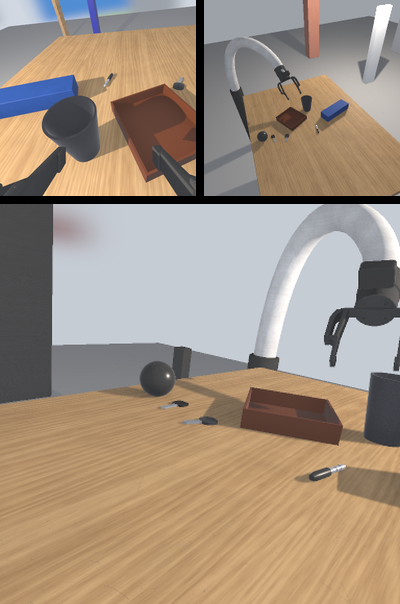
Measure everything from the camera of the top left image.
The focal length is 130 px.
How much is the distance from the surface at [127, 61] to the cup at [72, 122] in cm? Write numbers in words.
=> twenty-nine centimetres
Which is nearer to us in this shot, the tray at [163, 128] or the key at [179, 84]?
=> the tray
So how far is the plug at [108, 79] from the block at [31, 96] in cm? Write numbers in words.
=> nineteen centimetres
